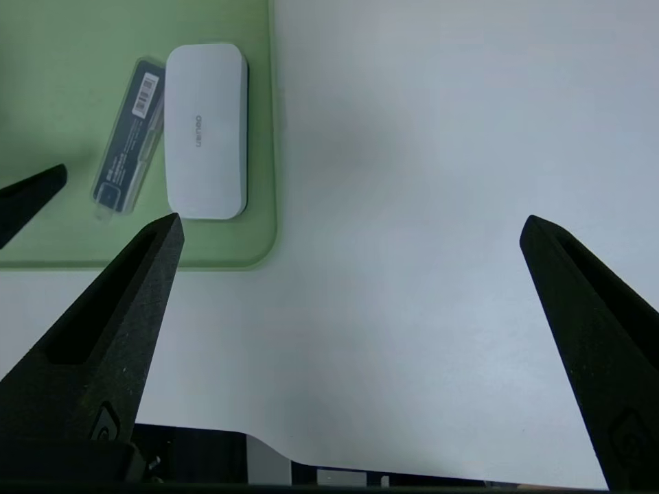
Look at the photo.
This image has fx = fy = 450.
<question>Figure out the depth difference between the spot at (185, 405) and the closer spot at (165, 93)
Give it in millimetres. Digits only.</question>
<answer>52</answer>
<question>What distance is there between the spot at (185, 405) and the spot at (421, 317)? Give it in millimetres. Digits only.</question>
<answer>219</answer>
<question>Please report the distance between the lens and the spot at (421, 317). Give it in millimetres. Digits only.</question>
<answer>346</answer>
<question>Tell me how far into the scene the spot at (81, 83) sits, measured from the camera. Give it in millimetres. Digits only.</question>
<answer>374</answer>
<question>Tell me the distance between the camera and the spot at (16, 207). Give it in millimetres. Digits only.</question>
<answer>266</answer>
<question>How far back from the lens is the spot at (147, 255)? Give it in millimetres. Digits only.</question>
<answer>100</answer>
